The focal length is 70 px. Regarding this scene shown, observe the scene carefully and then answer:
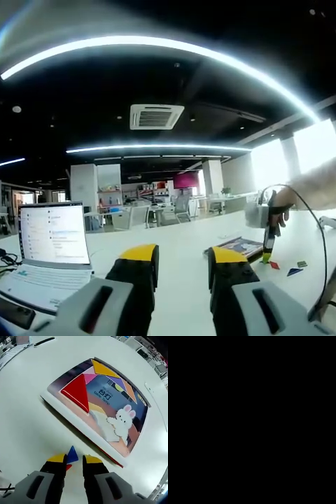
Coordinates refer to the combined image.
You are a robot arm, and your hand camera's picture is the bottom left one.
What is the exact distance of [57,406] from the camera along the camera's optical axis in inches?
4.27

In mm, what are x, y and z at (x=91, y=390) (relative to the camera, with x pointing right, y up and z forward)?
(15, 52, 123)

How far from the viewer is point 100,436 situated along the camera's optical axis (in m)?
0.109

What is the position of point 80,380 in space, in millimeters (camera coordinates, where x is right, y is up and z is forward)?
(-6, 72, 124)

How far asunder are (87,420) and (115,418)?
0.049 metres

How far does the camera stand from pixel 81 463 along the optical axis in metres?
0.120

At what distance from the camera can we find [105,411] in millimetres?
118

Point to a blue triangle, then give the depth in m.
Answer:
[72, 455], 0.119 m

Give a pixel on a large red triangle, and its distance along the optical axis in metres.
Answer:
(76, 392), 0.118 metres

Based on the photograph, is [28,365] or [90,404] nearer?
[90,404]

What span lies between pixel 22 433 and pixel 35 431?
35 millimetres

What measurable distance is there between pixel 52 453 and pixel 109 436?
10.3cm

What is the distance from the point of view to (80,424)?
108mm

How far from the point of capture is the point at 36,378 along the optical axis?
0.436 ft

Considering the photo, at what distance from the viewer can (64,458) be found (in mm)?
90

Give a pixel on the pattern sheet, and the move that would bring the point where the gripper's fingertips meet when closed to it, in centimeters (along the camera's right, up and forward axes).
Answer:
(120, 423), offset (6.9, 5.0, -1.0)

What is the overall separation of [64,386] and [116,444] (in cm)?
13.3

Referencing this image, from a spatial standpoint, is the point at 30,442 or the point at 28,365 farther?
the point at 28,365

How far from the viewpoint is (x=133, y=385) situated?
0.465ft

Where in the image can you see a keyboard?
(13, 353)

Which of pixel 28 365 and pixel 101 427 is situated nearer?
pixel 101 427
